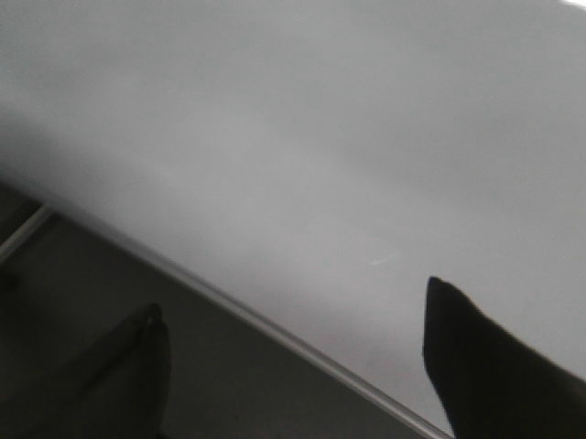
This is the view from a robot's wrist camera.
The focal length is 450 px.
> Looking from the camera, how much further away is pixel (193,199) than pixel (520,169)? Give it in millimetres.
139 mm.
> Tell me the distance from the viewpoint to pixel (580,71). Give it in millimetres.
260 mm.
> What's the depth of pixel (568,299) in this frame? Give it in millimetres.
307 mm.
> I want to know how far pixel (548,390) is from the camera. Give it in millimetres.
71 mm.
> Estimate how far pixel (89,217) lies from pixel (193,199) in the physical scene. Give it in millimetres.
157 mm.
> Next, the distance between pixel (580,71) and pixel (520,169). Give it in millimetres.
65 mm.
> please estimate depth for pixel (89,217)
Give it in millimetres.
511 mm.
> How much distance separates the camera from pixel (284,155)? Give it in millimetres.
369 mm.
